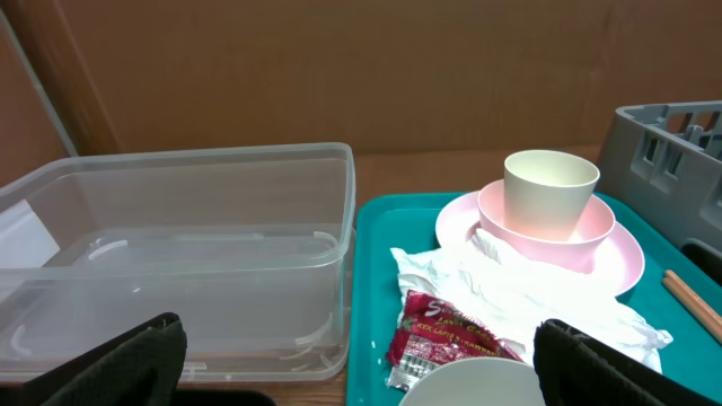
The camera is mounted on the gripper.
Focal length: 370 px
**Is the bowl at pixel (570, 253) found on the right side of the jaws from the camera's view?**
yes

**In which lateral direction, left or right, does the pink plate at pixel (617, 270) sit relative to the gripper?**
right

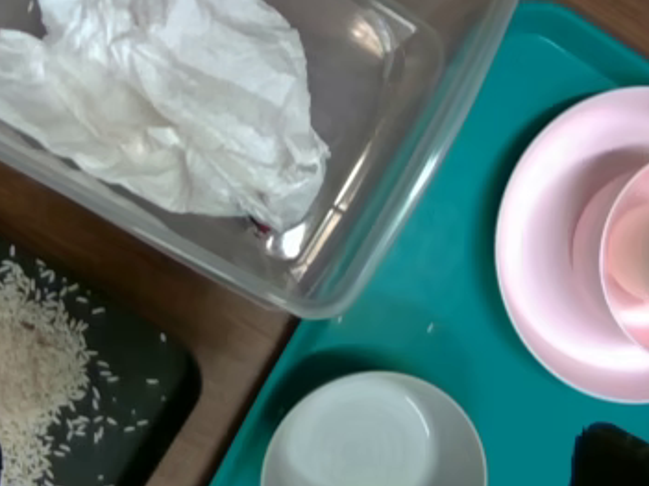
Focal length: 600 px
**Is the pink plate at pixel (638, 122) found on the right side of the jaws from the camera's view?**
yes

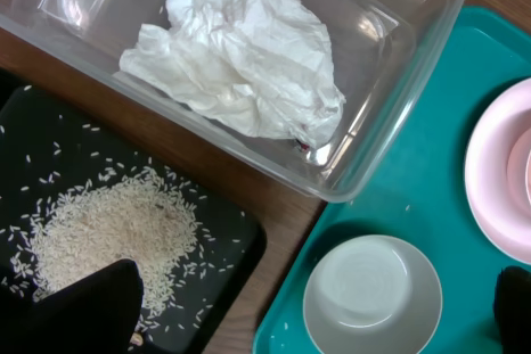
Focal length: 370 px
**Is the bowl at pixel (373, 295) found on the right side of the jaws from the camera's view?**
yes

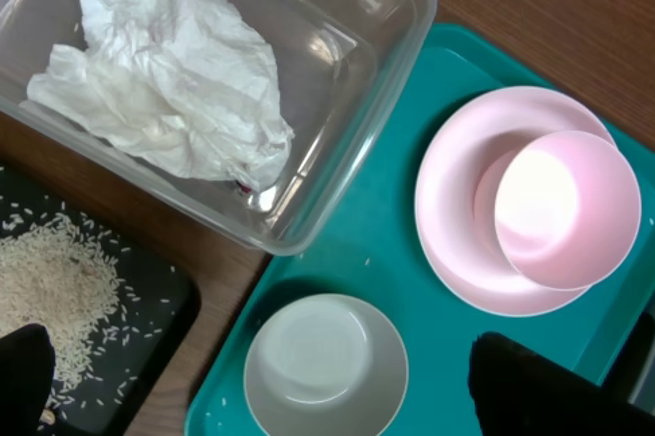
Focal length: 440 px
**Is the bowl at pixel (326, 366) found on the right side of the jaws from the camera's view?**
yes

